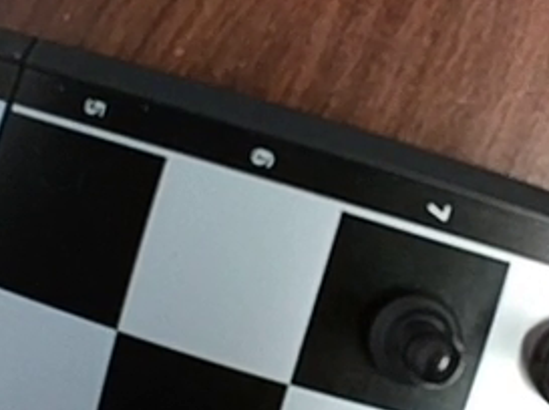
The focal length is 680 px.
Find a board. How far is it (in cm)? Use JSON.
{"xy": [39, 292], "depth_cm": 11.3}
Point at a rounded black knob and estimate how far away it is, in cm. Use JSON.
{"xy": [415, 332], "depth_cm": 10.9}
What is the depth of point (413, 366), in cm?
10.7
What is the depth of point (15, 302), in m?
0.11
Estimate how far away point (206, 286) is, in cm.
11.4
